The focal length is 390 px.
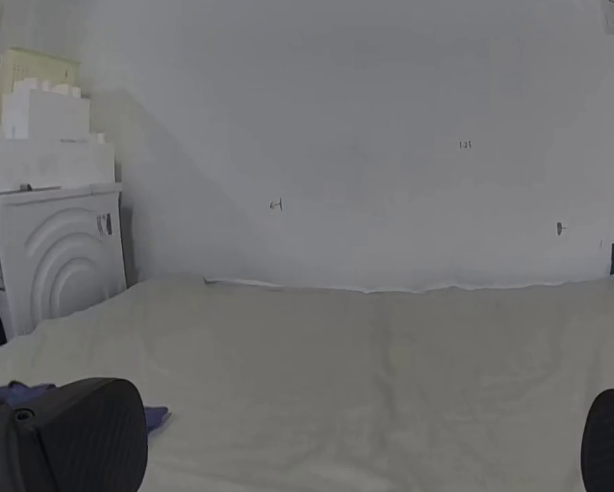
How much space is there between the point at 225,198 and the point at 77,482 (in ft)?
4.51

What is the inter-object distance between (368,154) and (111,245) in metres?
0.97

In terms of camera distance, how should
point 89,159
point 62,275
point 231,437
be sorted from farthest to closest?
point 89,159 → point 62,275 → point 231,437

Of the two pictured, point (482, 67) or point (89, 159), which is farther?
point (89, 159)

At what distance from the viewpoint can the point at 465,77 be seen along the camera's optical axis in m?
1.13

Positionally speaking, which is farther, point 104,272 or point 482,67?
point 104,272

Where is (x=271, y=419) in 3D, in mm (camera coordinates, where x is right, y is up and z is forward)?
(-59, -261, 556)

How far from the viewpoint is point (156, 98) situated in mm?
1401

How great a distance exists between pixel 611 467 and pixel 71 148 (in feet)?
4.74

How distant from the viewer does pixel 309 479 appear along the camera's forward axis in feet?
1.41

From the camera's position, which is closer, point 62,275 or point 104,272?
point 62,275

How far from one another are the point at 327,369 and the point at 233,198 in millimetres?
842

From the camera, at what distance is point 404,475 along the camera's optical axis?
41.9 centimetres

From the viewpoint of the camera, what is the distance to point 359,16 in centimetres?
116.9

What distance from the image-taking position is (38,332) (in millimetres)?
812

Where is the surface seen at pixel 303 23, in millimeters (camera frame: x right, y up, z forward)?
(-34, 773, 1218)

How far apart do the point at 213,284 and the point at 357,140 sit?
0.67 metres

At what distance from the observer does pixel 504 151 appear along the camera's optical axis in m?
1.14

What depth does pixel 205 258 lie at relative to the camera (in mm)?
1452

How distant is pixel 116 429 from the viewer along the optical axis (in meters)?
0.08

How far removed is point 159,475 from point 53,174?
1.03m

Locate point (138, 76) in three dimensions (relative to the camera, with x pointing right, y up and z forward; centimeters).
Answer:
(-70.7, 65.9, 140.8)

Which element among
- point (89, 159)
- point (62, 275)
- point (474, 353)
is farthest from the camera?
point (89, 159)
